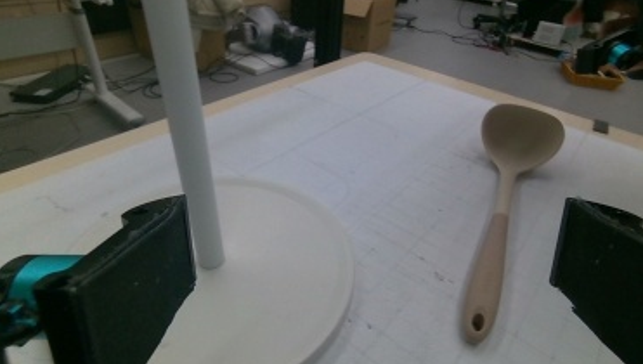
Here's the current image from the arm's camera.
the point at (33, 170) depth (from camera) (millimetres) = 380
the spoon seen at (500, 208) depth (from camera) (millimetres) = 348
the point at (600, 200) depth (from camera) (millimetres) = 383
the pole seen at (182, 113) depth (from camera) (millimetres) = 200
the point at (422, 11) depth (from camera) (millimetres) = 3860
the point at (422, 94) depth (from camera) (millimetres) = 583
